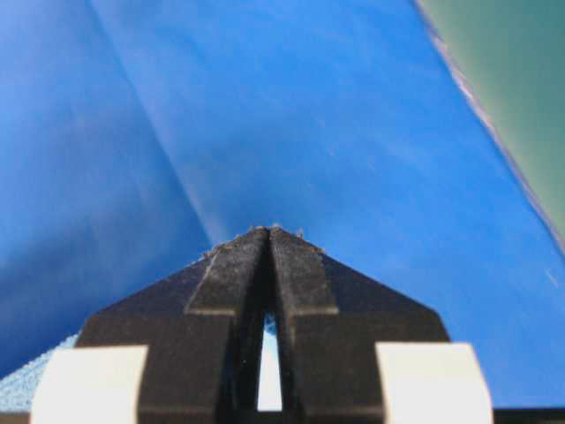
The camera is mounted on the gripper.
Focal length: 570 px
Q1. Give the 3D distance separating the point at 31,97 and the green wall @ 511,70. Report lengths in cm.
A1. 26 cm

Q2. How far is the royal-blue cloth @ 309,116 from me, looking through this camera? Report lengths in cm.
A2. 30 cm from the camera.

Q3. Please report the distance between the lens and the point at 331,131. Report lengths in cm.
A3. Looks like 30 cm.

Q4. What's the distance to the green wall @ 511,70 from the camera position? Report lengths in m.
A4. Approximately 0.32 m.

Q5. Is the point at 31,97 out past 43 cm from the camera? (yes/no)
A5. No

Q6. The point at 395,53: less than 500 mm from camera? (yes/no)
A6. Yes

